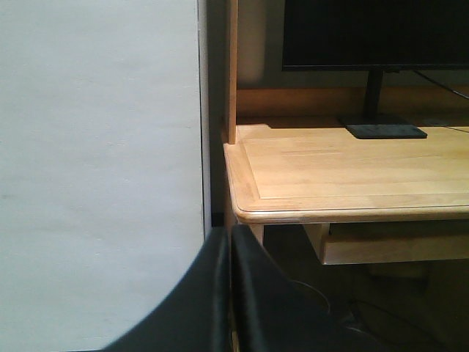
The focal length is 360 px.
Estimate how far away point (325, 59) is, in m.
0.85
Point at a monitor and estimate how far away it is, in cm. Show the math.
Position in the image: (378, 37)
Edges: (283, 69), (449, 69)
Apparent size = 449 - 283 = 166 px
True size ~ 41.4 cm
Distance from the camera = focal length * true size / apparent size = 360 * 41.4 / 166 = 89.8 cm
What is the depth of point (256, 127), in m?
0.95
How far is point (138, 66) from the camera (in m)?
0.75
